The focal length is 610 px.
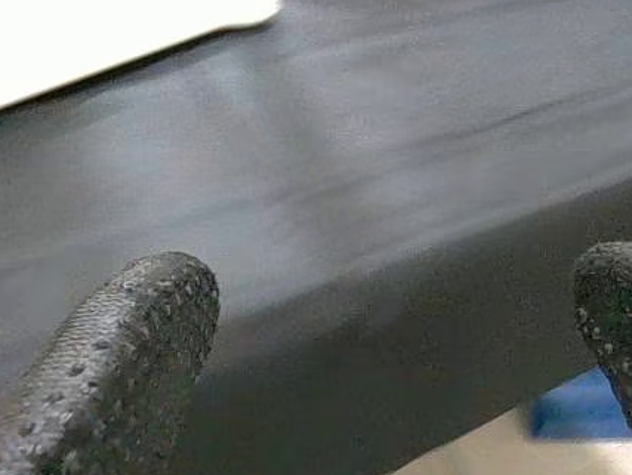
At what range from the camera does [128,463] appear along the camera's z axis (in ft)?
0.227

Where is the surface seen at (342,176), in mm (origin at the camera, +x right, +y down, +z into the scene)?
(14, -32, 311)

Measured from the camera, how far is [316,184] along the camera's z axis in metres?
0.307

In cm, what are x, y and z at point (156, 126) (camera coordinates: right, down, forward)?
(-10.0, -7.0, 38.1)

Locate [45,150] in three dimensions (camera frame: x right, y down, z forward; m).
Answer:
(-0.161, -0.052, 0.365)

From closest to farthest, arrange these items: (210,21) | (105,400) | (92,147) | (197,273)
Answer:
(105,400)
(197,273)
(92,147)
(210,21)

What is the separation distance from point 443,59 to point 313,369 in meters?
0.281

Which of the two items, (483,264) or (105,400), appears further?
(483,264)

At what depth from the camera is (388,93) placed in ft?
1.281

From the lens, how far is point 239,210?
29.3 cm

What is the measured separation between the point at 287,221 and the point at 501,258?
0.098 meters

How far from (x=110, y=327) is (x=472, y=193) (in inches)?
9.34

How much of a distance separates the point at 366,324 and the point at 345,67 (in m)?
0.250

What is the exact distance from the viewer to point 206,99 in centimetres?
40.8

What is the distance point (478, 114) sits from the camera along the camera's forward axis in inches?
13.88

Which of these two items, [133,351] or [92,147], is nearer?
[133,351]

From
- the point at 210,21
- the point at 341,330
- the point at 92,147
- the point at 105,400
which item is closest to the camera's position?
the point at 105,400

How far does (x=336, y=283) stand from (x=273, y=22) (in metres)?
0.371

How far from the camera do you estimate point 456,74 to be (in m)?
0.404

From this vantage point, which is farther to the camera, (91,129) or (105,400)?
(91,129)

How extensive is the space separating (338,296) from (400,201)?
6.8cm

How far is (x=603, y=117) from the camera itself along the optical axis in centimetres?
33.4

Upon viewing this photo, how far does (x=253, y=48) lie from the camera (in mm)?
493
